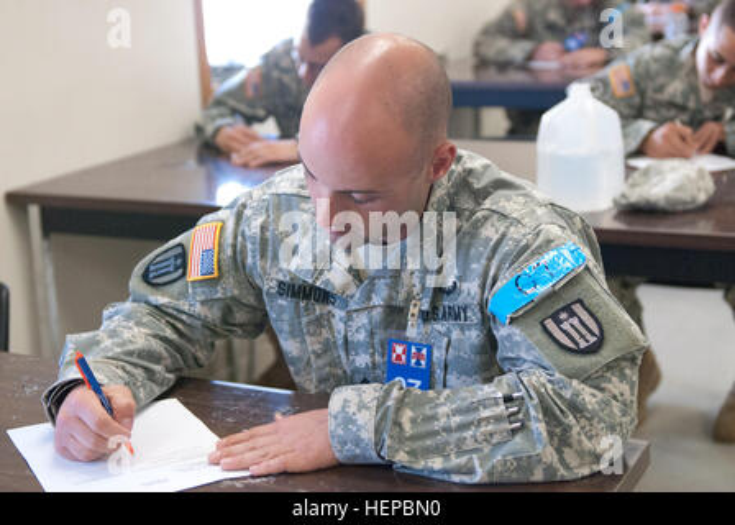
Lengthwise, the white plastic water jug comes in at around 0.2 m.
